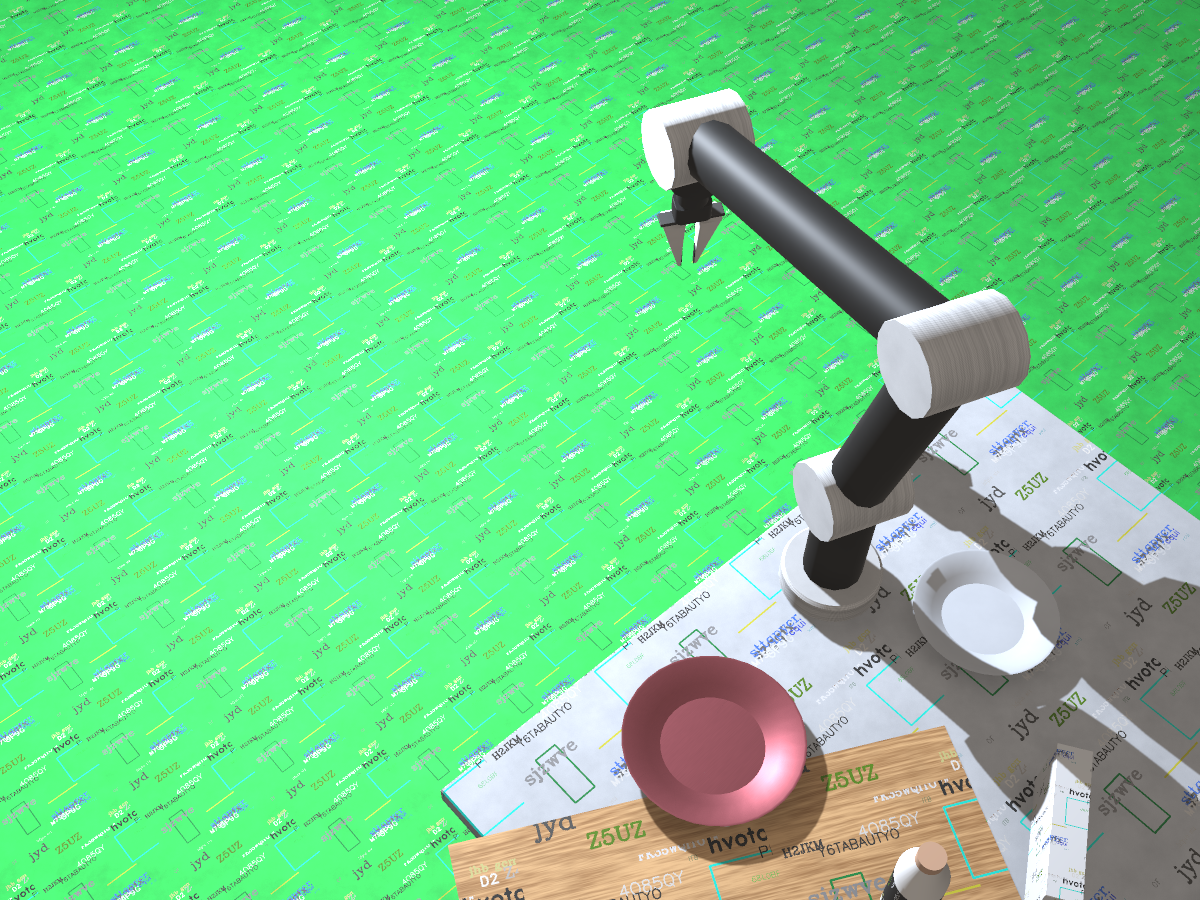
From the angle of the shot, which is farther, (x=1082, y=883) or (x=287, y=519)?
(x=287, y=519)

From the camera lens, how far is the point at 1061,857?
151.2 cm

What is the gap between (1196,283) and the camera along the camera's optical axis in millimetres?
3332

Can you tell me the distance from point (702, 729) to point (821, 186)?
2.10 metres

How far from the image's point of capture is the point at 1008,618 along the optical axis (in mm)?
1795

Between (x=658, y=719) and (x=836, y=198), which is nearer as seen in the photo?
(x=658, y=719)

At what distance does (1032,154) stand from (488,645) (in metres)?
1.90

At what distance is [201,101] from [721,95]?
231.4cm

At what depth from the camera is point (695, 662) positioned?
1.73m

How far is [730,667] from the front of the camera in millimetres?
1729

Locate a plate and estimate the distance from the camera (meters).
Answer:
[986, 612], 1.799 meters

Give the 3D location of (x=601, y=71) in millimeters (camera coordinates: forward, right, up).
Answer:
(3760, 4, 983)

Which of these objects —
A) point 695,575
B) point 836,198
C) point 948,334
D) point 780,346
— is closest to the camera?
point 948,334

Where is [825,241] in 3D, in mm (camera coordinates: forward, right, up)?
(1474, 230, 212)

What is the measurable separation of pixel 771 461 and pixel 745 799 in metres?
1.43

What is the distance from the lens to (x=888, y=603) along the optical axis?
5.938ft

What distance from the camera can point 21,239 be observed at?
3359mm

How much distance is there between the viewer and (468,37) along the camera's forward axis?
3.84 metres
